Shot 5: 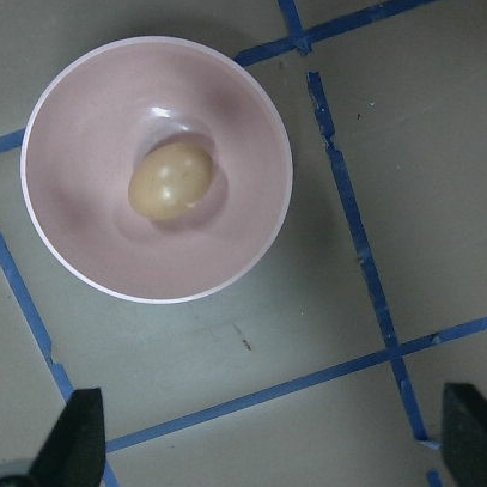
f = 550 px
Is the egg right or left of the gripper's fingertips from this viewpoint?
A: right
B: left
B
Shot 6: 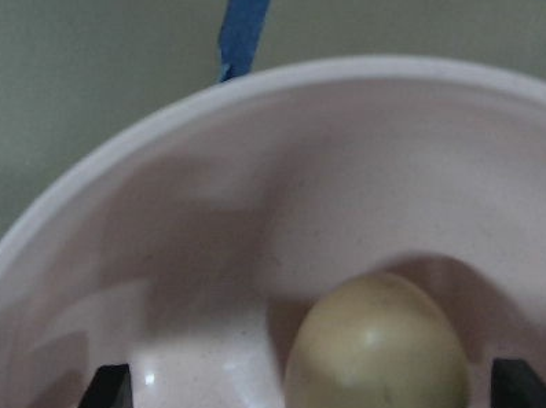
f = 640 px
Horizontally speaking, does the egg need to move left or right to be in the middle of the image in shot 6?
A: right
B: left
B
